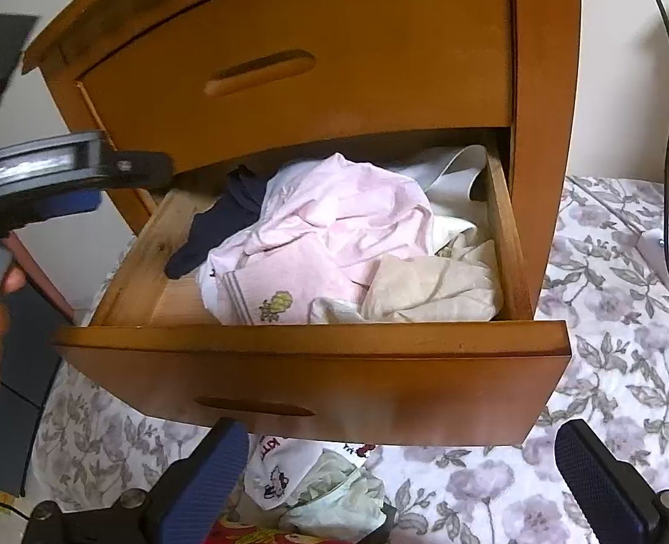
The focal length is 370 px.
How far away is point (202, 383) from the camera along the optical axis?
224mm

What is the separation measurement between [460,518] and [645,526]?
12.77 inches

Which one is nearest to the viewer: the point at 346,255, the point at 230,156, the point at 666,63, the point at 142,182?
the point at 142,182

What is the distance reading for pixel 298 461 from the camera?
0.331 m

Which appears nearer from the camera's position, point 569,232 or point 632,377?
point 632,377

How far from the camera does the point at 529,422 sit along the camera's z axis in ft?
0.624

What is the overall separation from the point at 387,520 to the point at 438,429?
151mm

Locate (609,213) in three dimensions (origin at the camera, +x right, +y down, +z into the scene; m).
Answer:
(0.458, -0.114, 0.498)

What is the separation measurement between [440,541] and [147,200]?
48.4 centimetres

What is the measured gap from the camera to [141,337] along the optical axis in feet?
0.684

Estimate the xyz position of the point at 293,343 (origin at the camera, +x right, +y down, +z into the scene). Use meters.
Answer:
(-0.020, 0.033, 0.172)

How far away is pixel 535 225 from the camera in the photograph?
30.2 cm

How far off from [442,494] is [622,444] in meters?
0.214

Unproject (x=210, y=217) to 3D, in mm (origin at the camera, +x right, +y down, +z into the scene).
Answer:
(-148, -66, 419)

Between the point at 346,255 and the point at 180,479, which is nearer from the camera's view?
the point at 180,479

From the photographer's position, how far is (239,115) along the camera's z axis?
0.959ft

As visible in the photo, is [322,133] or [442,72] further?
[322,133]

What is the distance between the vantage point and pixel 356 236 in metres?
0.258

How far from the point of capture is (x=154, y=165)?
168 millimetres

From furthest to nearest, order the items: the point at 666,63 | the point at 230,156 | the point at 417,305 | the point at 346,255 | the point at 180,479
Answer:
the point at 666,63 > the point at 230,156 > the point at 346,255 > the point at 417,305 > the point at 180,479

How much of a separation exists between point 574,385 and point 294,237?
1.145ft

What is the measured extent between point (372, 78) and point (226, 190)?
270 mm

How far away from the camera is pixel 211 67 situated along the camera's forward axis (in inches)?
10.19
